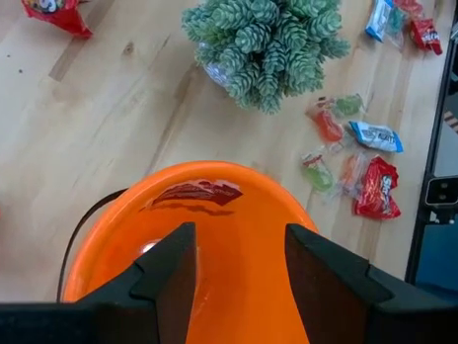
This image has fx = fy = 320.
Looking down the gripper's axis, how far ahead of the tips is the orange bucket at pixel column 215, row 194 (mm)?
Around 116 millimeters
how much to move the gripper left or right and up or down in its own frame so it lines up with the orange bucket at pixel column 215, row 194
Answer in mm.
Left by 9 millimeters, then down by 32 millimeters
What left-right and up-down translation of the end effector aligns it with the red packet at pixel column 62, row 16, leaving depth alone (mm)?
Left by 145 millimeters, then up by 97 millimeters
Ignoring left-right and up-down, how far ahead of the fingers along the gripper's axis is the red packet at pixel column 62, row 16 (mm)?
Around 217 millimeters
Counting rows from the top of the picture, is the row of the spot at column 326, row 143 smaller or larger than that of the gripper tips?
Smaller
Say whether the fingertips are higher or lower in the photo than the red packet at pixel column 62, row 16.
Lower
